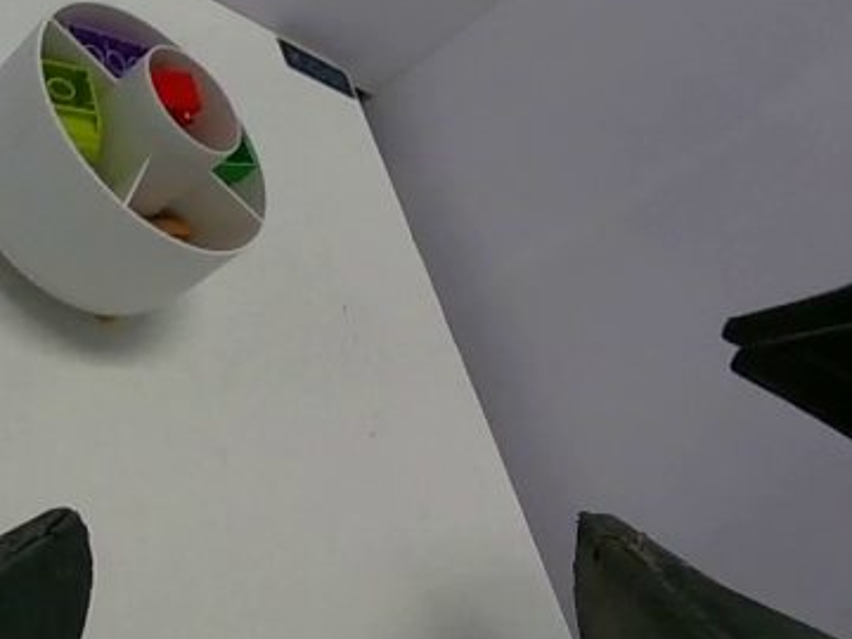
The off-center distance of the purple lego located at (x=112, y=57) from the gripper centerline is 13 cm to the left.
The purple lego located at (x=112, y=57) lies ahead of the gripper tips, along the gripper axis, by 38 cm.
